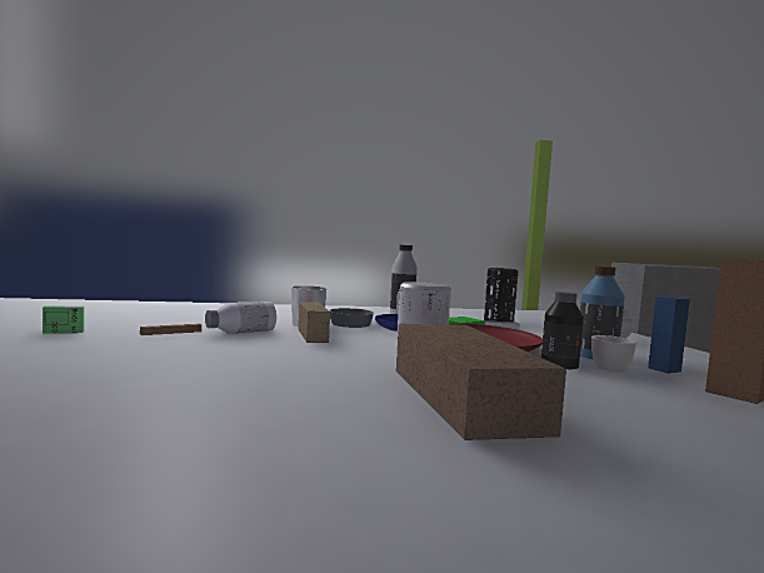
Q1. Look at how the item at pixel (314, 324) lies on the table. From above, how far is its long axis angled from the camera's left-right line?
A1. Approximately 73°.

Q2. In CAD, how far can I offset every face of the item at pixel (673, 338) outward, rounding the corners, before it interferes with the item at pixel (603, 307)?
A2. Approximately 4.8 cm.

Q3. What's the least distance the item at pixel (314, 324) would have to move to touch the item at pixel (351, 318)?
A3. Approximately 5.6 cm.

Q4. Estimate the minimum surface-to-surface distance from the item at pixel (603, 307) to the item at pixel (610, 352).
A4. Approximately 1.8 cm.

